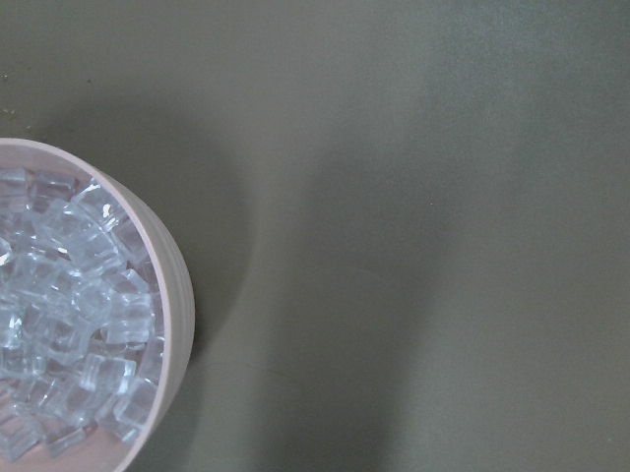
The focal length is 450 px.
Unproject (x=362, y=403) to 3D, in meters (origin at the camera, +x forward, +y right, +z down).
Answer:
(0.297, 0.030, 0.110)

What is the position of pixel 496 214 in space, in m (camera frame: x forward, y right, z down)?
(0.282, 0.112, -0.012)

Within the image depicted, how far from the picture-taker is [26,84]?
1.152ft

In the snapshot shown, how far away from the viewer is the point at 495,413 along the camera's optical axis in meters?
0.281

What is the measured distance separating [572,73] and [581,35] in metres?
0.023

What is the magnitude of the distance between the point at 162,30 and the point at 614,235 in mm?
329

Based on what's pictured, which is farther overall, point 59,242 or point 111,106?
point 111,106

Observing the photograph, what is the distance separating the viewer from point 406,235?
293 mm

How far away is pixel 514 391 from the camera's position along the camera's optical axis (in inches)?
10.97

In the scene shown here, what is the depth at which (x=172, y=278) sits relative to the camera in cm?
23.5

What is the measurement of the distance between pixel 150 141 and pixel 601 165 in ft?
0.977

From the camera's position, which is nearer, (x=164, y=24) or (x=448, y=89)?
(x=448, y=89)

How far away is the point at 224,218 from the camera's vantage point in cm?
31.7

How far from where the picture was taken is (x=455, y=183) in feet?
0.943

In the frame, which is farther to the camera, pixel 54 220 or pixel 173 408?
pixel 173 408

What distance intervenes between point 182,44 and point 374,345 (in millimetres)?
249

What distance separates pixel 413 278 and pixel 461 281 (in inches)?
1.14

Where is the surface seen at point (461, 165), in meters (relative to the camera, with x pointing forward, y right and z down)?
(0.287, 0.091, -0.043)

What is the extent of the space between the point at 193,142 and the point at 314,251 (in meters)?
0.117

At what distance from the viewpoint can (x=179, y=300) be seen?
9.43 inches

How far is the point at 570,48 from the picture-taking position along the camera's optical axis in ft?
0.904
